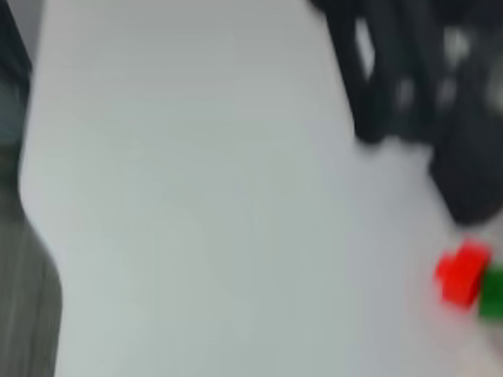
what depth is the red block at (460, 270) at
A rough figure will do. 34 cm
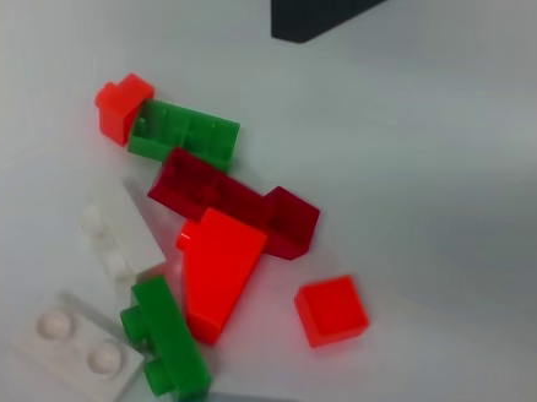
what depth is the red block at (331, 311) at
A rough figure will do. 20 cm
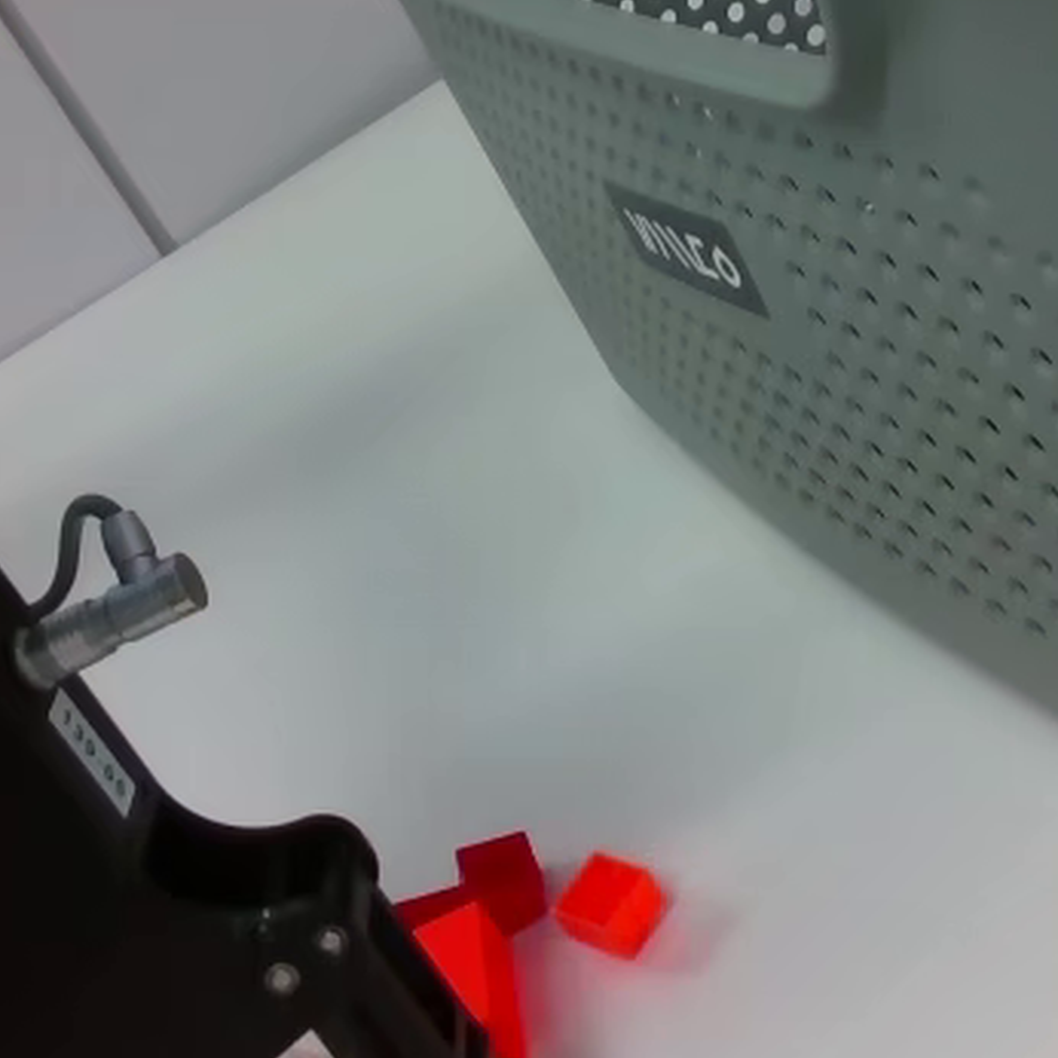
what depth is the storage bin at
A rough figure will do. 24 cm
